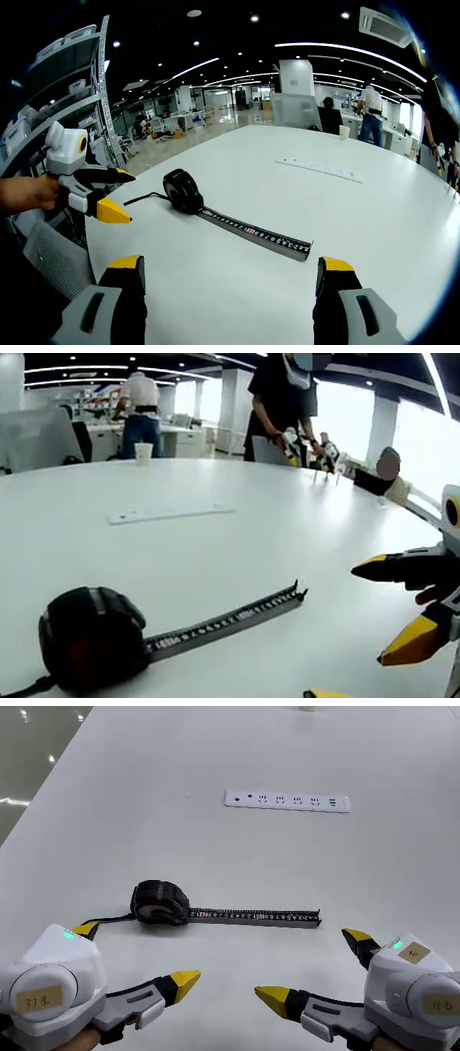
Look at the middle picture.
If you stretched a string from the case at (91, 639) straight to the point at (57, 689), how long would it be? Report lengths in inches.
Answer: 3.0 in.
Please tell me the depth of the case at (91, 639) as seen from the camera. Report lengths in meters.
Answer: 0.146 m.
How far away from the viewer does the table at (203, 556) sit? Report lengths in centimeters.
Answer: 41.0 cm.
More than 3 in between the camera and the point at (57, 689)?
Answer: Yes.
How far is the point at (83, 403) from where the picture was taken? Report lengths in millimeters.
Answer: 4389 mm.
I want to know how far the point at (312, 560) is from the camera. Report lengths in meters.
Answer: 0.479 m.
